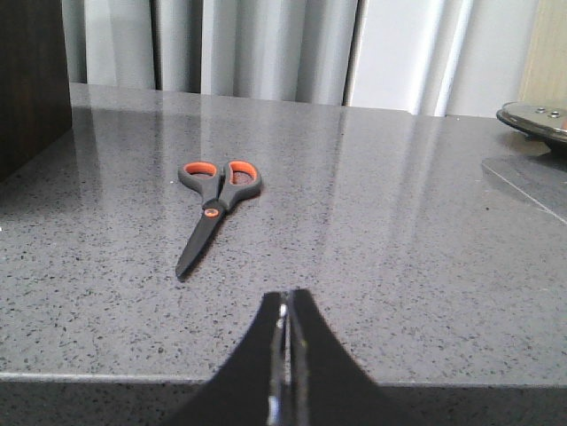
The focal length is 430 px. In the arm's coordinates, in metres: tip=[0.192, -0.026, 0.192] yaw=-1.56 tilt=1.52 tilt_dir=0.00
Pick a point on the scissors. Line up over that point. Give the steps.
Scissors: pixel (223, 186)
Spot straight below the gripper: below the picture
Gap right in the picture: about -0.048 m
Gap up in the picture: about 0.264 m
Picture right, in the arm's axes = (cos(yaw), sin(yaw)) = (cos(-1.56), sin(-1.56)) = (0.011, -1.000)
Picture up, in the arm's axes = (-sin(yaw), cos(yaw)) = (1.000, 0.011)
Move = gap right * picture right + gap up * picture up = -0.048 * (0.011, -1.000) + 0.264 * (1.000, 0.011) = (0.263, 0.051) m
Goal = tip + move = (0.192, -0.026) + (0.263, 0.051) = (0.455, 0.025) m
Length of the move = sqrt(0.263^2 + 0.051^2) = 0.268 m
Lined up to begin with (within 0.02 m)? 0.268 >= 0.02, so no
